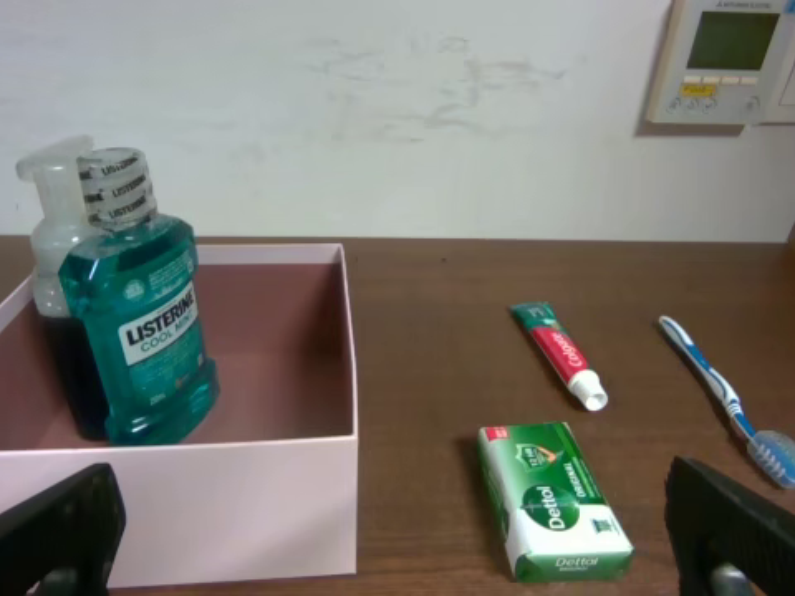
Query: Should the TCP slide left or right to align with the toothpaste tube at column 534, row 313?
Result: Right.
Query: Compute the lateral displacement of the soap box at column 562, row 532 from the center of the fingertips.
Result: Right by 8.7 cm.
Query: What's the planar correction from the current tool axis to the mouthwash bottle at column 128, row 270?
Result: Left by 12.4 cm and down by 2.6 cm.
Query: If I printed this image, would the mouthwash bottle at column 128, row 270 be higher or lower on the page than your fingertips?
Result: Higher.
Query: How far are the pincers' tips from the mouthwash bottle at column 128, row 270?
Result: 21.2 cm.
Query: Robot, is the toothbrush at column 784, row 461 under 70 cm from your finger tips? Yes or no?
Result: Yes.
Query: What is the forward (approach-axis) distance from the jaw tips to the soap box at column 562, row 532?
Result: 11.4 cm.
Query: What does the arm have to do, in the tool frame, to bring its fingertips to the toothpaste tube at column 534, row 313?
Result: Right by 13.1 cm, down by 13.5 cm and forward by 34.5 cm.
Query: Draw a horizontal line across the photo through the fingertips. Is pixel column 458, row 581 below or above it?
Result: Below.
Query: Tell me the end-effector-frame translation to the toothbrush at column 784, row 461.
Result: Right by 24.4 cm, down by 15.3 cm and forward by 18.1 cm.
